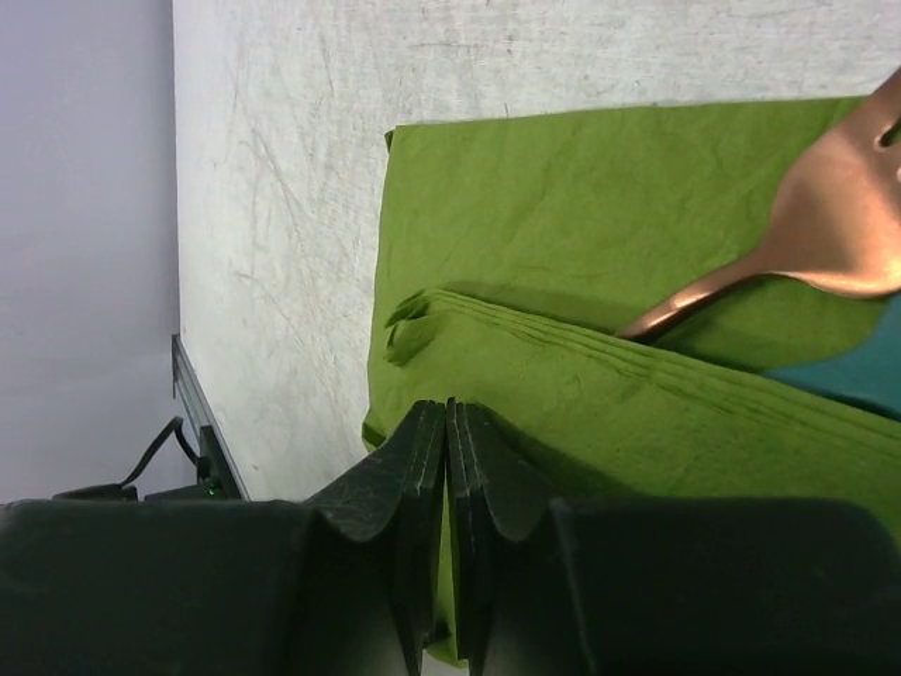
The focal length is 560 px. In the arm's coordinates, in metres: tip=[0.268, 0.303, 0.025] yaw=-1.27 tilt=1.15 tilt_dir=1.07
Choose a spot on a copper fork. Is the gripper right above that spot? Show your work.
Copper fork: pixel (834, 235)
Where the gripper would land: (440, 405)
Gap right in the image ~ 0.086 m
Gap up in the image ~ 0.044 m
Image right, in the arm's axes = (cos(yaw), sin(yaw)) = (cos(-1.27), sin(-1.27)) = (0.296, -0.955)
Image up, in the arm's axes = (-sin(yaw), cos(yaw)) = (0.955, 0.296)
Move = gap right * image right + gap up * image up = 0.086 * (0.296, -0.955) + 0.044 * (0.955, 0.296) = (0.067, -0.069) m
Target = tip + move = (0.268, 0.303) + (0.067, -0.069) = (0.335, 0.234) m
Length of the move = sqrt(0.067**2 + (-0.069)**2) = 0.096 m
Lined up (within 0.02 m)? 0.096 >= 0.02, so no
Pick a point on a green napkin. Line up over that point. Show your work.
Green napkin: pixel (537, 231)
Where the gripper would land: (440, 405)
Gap right in the image ~ 0.020 m
Gap up in the image ~ 0.046 m
Image right, in the arm's axes = (cos(yaw), sin(yaw)) = (cos(-1.27), sin(-1.27)) = (0.296, -0.955)
Image up, in the arm's axes = (-sin(yaw), cos(yaw)) = (0.955, 0.296)
Move = gap right * image right + gap up * image up = 0.020 * (0.296, -0.955) + 0.046 * (0.955, 0.296) = (0.050, -0.005) m
Target = tip + move = (0.268, 0.303) + (0.050, -0.005) = (0.318, 0.298) m
Length of the move = sqrt(0.050**2 + (-0.005)**2) = 0.050 m
Lined up to begin with (within 0.02 m)? 0.050 >= 0.02, so no
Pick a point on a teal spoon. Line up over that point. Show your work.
Teal spoon: pixel (862, 379)
Where the gripper would land: (440, 405)
Gap right in the image ~ 0.091 m
Gap up in the image ~ 0.024 m
Image right, in the arm's axes = (cos(yaw), sin(yaw)) = (cos(-1.27), sin(-1.27)) = (0.296, -0.955)
Image up, in the arm's axes = (-sin(yaw), cos(yaw)) = (0.955, 0.296)
Move = gap right * image right + gap up * image up = 0.091 * (0.296, -0.955) + 0.024 * (0.955, 0.296) = (0.050, -0.080) m
Target = tip + move = (0.268, 0.303) + (0.050, -0.080) = (0.318, 0.223) m
Length of the move = sqrt(0.050**2 + (-0.080)**2) = 0.094 m
Lined up to begin with (within 0.02 m)? 0.094 >= 0.02, so no
